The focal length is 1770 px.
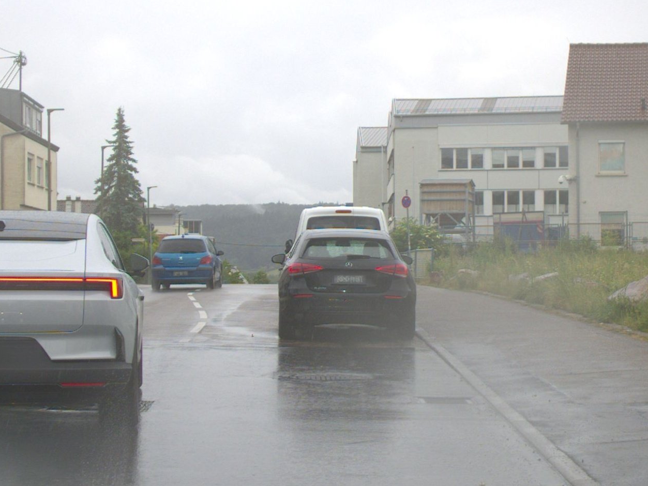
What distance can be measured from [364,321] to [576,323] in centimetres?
358

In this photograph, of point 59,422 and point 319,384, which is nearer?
point 59,422

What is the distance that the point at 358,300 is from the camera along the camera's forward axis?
2233cm

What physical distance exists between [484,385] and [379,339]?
7.17 meters

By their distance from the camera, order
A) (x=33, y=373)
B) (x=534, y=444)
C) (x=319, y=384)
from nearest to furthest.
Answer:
(x=33, y=373) → (x=534, y=444) → (x=319, y=384)

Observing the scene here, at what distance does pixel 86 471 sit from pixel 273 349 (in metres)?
11.5

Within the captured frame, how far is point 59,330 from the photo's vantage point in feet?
37.0

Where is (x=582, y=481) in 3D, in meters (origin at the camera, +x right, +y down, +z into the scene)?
(1.50, 1.38, 10.30)

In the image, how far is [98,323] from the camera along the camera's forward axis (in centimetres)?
1139

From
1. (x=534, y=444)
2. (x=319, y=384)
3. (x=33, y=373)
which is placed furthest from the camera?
(x=319, y=384)

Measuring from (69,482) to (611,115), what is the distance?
226 ft

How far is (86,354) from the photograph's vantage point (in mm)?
11356

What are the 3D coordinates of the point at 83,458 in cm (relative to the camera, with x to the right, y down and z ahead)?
(-154, 137, 1133)

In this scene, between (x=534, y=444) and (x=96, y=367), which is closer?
(x=96, y=367)

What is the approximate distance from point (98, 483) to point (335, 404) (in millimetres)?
11292

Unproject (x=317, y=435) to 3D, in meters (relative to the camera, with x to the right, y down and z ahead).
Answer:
(-0.08, 2.43, 22.43)

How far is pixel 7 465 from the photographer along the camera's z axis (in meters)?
11.2

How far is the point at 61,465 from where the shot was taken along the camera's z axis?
11126mm

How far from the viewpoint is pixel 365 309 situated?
22376mm

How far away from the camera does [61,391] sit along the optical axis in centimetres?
1124

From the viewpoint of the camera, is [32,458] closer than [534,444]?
Yes

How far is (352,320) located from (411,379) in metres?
1.05

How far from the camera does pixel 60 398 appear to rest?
1145 centimetres
